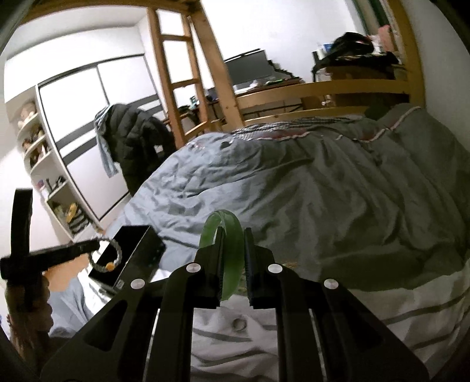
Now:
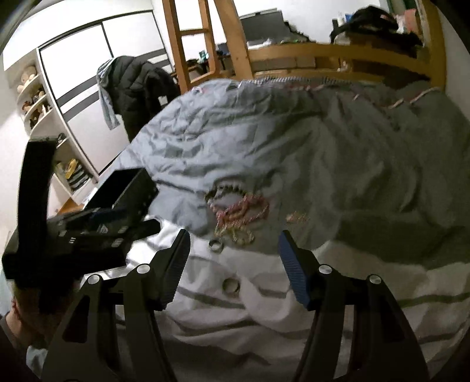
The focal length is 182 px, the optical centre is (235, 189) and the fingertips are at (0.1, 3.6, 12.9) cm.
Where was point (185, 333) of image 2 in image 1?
[204, 364]
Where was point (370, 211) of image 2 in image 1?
[354, 251]
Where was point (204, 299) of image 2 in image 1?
[217, 337]
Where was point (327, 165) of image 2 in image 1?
[313, 215]
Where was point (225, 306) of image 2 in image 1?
[236, 341]
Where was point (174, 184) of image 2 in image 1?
[180, 240]
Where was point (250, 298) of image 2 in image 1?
[255, 332]
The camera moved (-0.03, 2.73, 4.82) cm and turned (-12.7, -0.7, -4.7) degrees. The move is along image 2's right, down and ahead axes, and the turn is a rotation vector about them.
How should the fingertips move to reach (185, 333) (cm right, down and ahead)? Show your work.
Match in image 1: (204, 364)
Lens distortion: too large to triangulate
Estimated depth: about 14.6 cm
Right of the camera: about -5.4 cm
Down from the camera: about 15.7 cm
From the fingertips = (right, down, depth) - fingertips = (-5.4, 15.7, 14.6) - (0.1, 3.6, 12.9) = (-5.5, 12.1, 1.7) cm
Is that point where the fingertips would close? no
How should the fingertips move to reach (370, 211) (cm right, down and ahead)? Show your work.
Match in image 1: (354, 251)
Lens distortion: too large to triangulate
Estimated depth: about 18.2 cm
Right of the camera: about 17.2 cm
Down from the camera: about 2.7 cm
From the fingertips = (right, down, depth) - fingertips = (17.2, 2.7, 18.2) - (0.1, 3.6, 12.9) = (17.1, -0.9, 5.3) cm
Is that point where the fingertips would close? no
